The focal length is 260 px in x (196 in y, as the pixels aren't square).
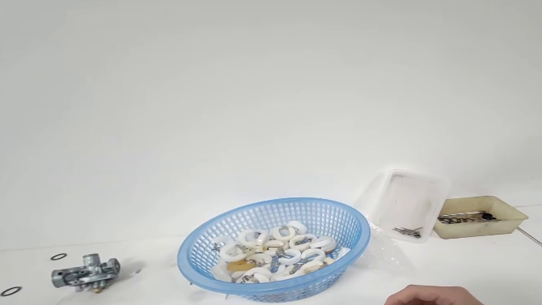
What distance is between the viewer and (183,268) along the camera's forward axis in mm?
340

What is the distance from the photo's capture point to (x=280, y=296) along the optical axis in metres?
0.303

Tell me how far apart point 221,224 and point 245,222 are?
4.7cm

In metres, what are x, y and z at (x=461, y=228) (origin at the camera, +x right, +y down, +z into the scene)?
(0.346, 0.174, 0.384)

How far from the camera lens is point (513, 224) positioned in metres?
0.361

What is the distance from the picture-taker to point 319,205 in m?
0.492

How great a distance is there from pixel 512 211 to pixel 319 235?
405 mm

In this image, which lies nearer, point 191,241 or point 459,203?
point 191,241

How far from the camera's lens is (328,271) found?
0.932 ft

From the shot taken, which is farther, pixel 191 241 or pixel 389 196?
pixel 389 196

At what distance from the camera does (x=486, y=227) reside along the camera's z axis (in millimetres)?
371

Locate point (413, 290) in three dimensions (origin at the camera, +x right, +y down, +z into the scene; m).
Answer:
(0.134, 0.175, 0.196)

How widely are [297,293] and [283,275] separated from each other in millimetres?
59

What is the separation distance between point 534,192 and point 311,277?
23.54 inches

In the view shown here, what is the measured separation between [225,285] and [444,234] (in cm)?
39.1

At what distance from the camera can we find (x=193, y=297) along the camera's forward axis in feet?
1.262

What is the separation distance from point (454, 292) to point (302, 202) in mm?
353

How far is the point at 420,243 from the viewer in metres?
0.389

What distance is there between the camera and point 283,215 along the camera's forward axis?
51.5 centimetres

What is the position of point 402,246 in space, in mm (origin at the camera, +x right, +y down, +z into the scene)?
(226, 213, 388)
